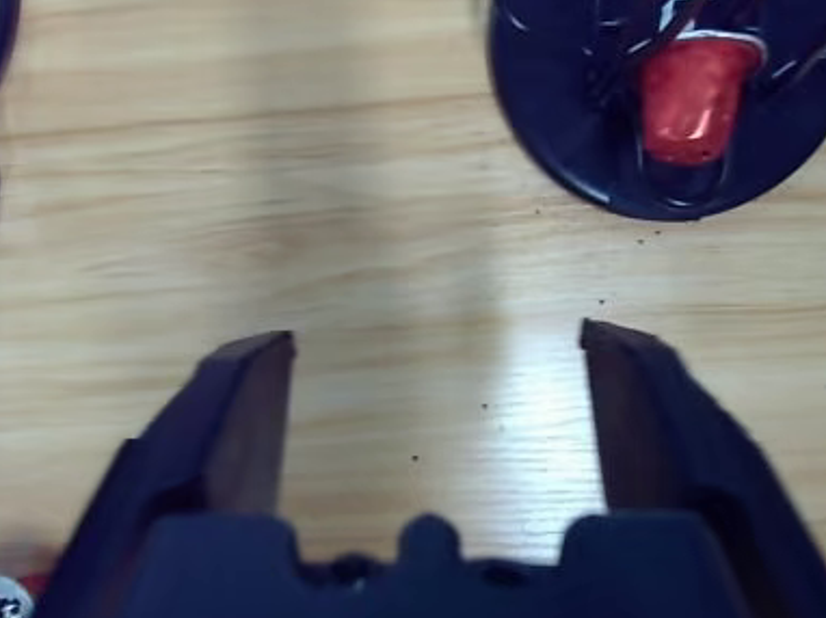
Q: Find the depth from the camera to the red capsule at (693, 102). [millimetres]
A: 160 mm
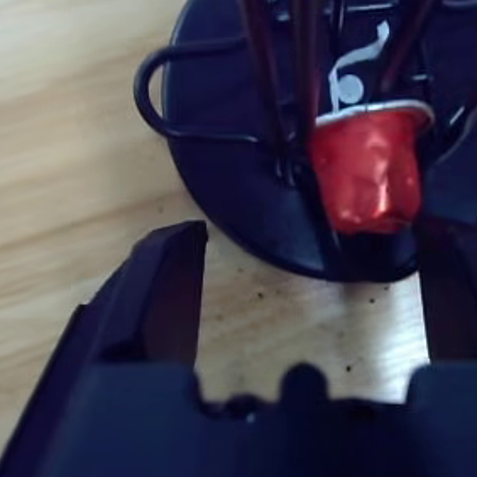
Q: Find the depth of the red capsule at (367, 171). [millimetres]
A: 112 mm
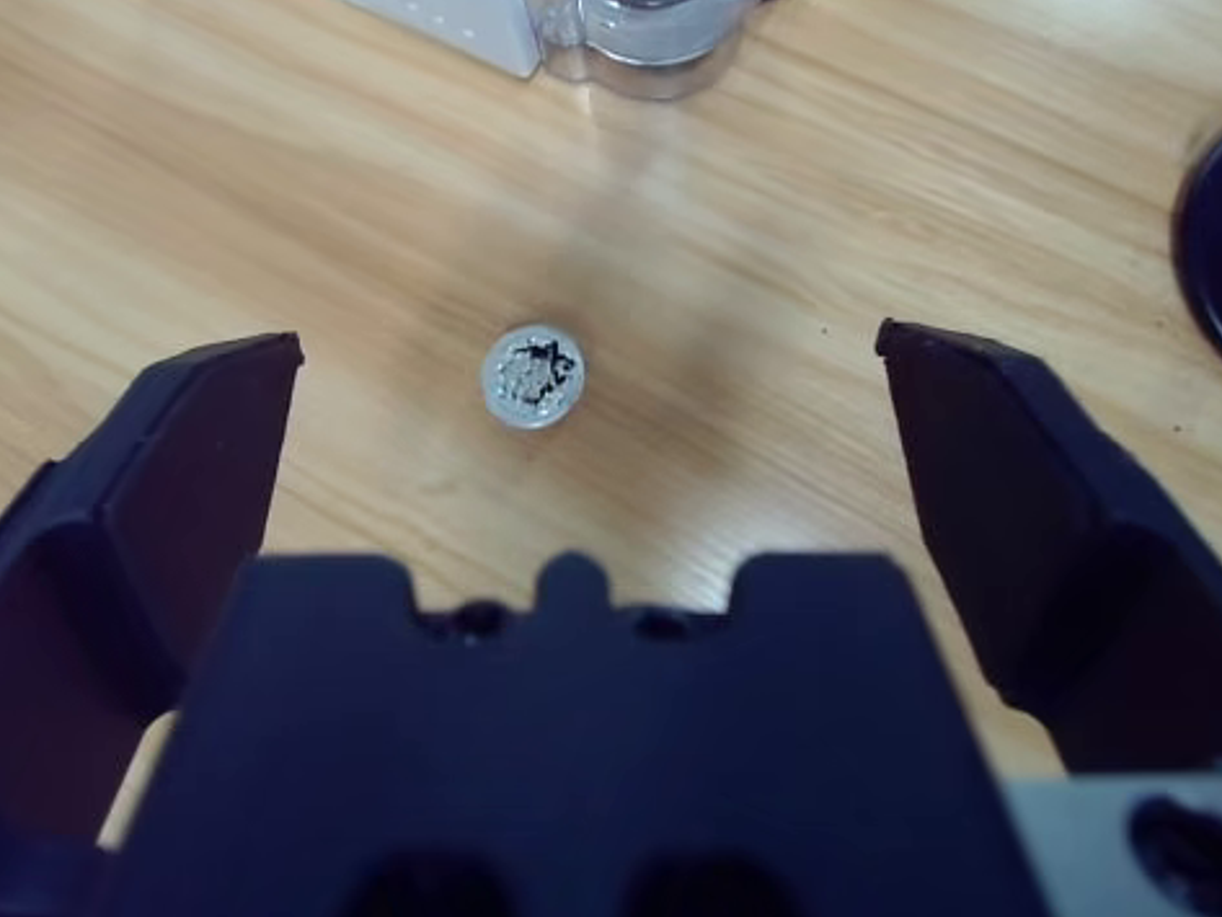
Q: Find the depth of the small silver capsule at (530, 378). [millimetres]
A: 256 mm
